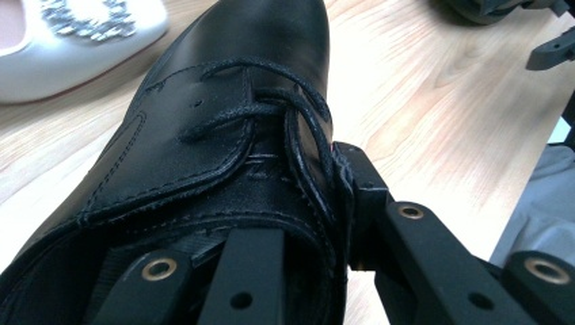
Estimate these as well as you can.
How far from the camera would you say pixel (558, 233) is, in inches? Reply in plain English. Looking through the camera, pixel (558, 233) is about 10.4in away.
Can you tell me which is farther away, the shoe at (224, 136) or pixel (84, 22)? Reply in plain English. Of the shoe at (224, 136) and pixel (84, 22), the more remote from the camera is pixel (84, 22).
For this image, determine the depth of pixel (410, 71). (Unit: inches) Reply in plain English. From the lens, pixel (410, 71) is about 11.0in away.
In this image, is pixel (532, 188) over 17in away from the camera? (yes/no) No
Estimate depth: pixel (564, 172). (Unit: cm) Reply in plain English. In camera coordinates, pixel (564, 172) has a depth of 30.7cm.
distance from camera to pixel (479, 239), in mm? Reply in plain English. Along the camera's viewing axis, pixel (479, 239) is 240mm out.
